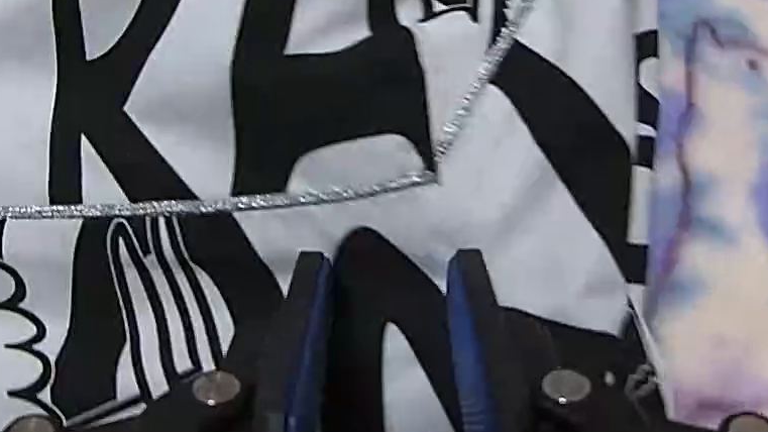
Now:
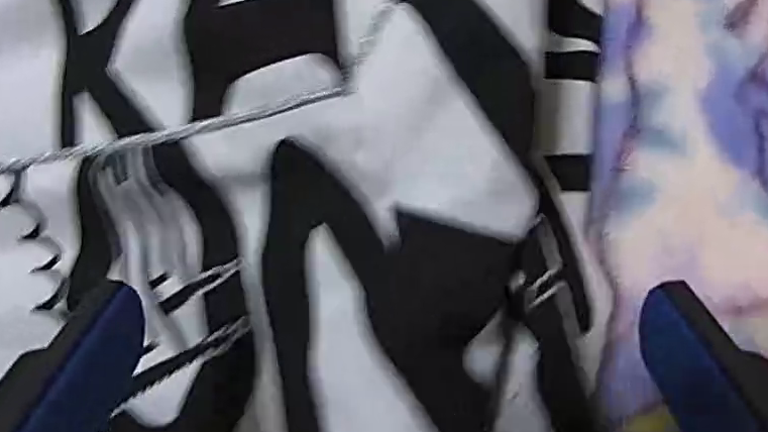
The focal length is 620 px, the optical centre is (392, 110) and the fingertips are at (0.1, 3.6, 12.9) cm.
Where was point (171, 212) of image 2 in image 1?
[200, 298]
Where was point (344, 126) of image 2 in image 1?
[428, 218]
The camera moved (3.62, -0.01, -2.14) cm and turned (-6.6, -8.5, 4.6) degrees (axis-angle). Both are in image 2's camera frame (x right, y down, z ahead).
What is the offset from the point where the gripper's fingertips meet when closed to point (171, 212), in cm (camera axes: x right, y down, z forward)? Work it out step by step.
In image 1: (200, 298)
Lens distortion: large, but it mostly cancels out here
With the camera's turn undone = (200, 298) rotated by (6.6, 8.5, -4.6) degrees = (313, 228)
Shift in x = 313 - 171 = 142 px
Pixels from centre = 313 - 392 = -79 px
Depth = (focal length * move right - pixels from centre * move ahead) / shift = (620 * 3.62 - (-79) * (-2.14)) / 142 = (2244.4 - 169.06) / 142 = 2075.34 / 142 = 14.6 cm
Right of the camera ~ -5.5 cm
Down from the camera ~ 2.5 cm
From the fingertips = (right, down, depth) - fingertips = (-5.5, 2.5, 14.6) - (0.1, 3.6, 12.9) = (-5.6, -1.1, 1.7) cm
Is that point where the fingertips would close? no
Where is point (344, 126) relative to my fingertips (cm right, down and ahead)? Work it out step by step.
In image 1: (428, 218)
Lens distortion: small
With the camera's turn undone = (428, 218) rotated by (6.6, 8.5, -4.6) degrees = (527, 140)
Shift in x = 527 - 344 = 183 px
Pixels from centre = 527 - 392 = 135 px
Depth = (focal length * move right - pixels from centre * move ahead) / shift = (620 * 3.62 - 135 * (-2.14)) / 183 = (2244.4 - (-288.9)) / 183 = 2533.3 / 183 = 13.8 cm
Right of the camera = (x - centre x) * depth / focal length = (344 - 392) * 13.8 / 620 = -1.1 cm
Down from the camera = (y - centre y) * depth / focal length = (126 - 110) * 13.8 / 620 = 0.4 cm
From the fingertips = (right, down, depth) - fingertips = (-1.1, 0.4, 13.8) - (0.1, 3.6, 12.9) = (-1.2, -3.2, 0.9) cm
Is that point where the fingertips would close? no
